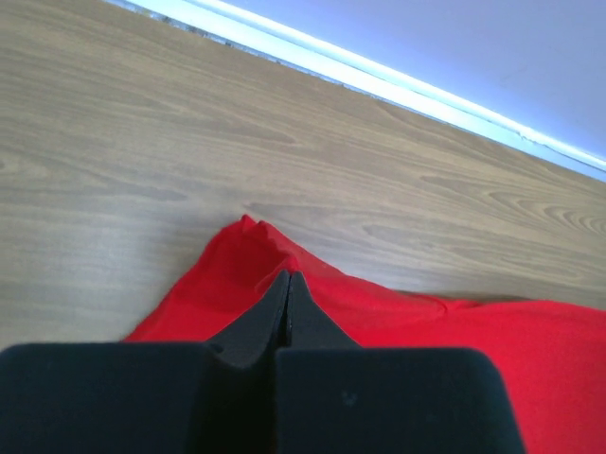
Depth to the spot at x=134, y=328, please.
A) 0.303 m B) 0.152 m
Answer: A
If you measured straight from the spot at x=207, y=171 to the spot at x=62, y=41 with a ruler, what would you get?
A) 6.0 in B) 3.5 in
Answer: A
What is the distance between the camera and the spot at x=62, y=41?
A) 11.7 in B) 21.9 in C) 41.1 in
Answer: A
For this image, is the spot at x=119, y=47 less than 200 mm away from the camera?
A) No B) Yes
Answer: A
